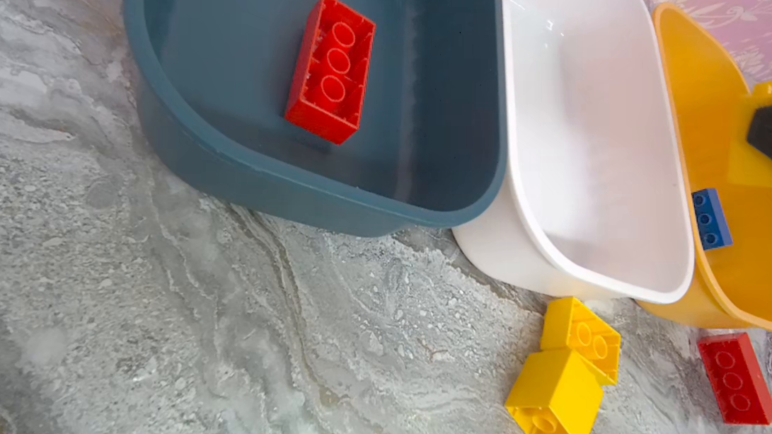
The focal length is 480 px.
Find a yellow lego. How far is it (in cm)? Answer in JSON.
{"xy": [574, 329], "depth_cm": 28.6}
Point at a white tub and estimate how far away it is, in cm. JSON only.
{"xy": [583, 229], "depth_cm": 34.8}
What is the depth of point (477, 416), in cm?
25.7
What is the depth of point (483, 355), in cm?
27.1
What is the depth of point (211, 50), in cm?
22.5
